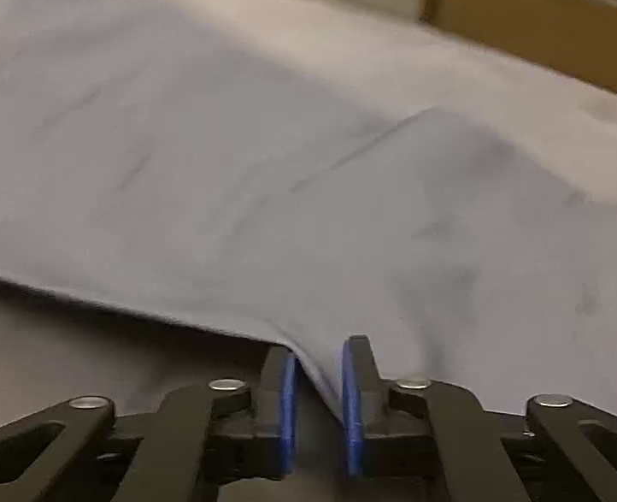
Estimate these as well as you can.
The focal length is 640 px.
Say whether pixel (x=12, y=448) sits closer to the lens than pixel (x=607, y=19) does.
a) Yes
b) No
Answer: a
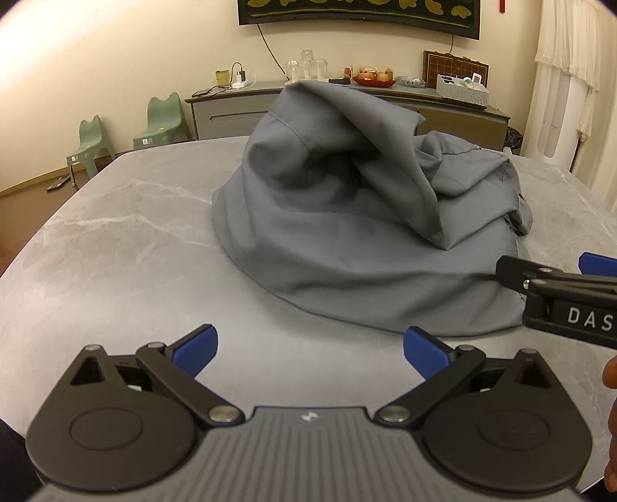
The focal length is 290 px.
Say whether pixel (x=131, y=104) sits closer to the lens than pixel (x=472, y=50) does.
a) No
b) Yes
Answer: a
